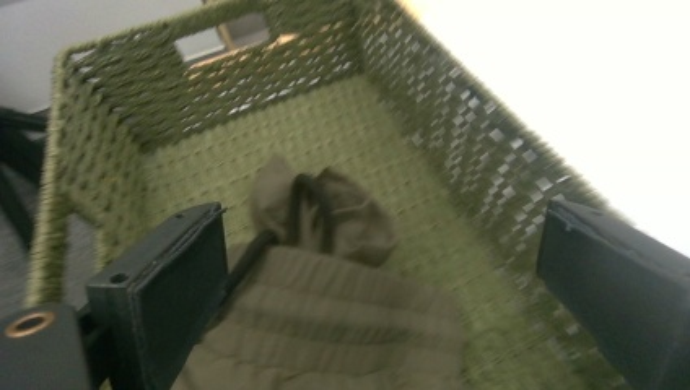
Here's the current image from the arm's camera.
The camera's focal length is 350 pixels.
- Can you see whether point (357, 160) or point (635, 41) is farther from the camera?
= point (635, 41)
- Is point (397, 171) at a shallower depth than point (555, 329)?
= No.
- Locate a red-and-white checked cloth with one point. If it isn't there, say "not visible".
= not visible
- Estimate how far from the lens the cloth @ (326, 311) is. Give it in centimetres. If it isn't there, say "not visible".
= 22.5
